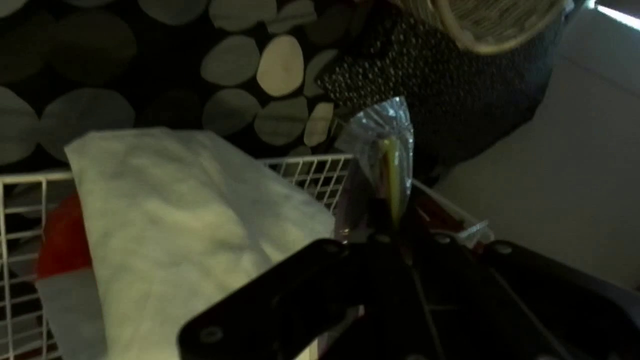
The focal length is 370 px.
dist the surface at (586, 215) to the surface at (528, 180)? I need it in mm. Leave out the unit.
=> 158
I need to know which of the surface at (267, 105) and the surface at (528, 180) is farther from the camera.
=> surface at (528, 180)
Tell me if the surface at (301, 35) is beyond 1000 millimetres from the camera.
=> no
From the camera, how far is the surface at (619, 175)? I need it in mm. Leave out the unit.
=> 886
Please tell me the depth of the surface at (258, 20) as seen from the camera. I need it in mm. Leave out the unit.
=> 478
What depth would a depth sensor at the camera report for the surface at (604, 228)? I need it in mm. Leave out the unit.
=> 921
